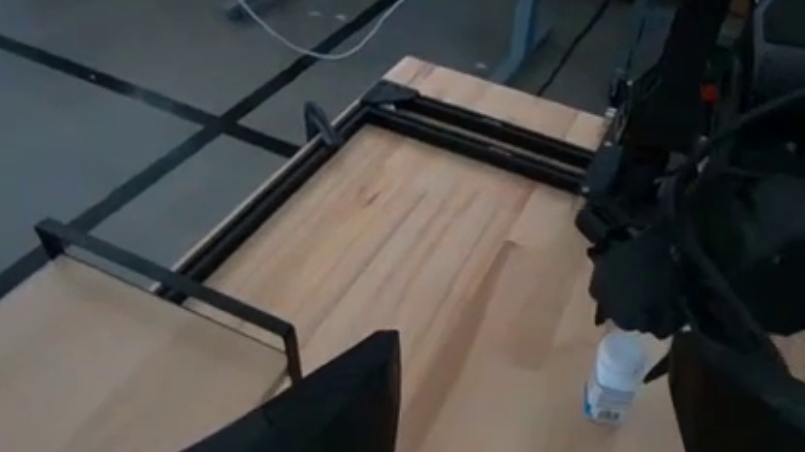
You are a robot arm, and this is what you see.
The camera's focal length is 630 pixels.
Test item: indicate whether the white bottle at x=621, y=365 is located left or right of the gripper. Right
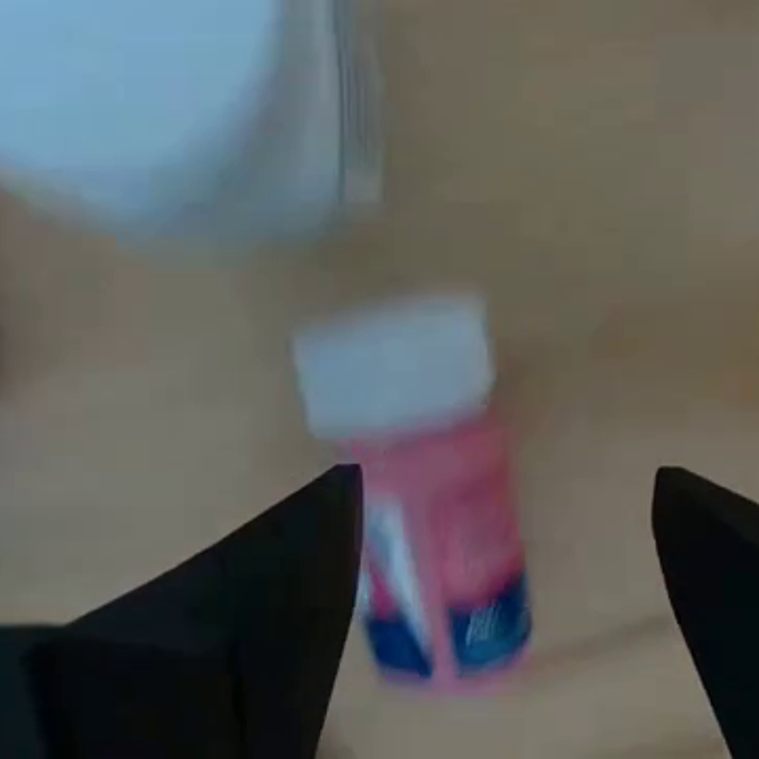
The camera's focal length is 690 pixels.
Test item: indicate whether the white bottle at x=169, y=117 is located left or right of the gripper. Left
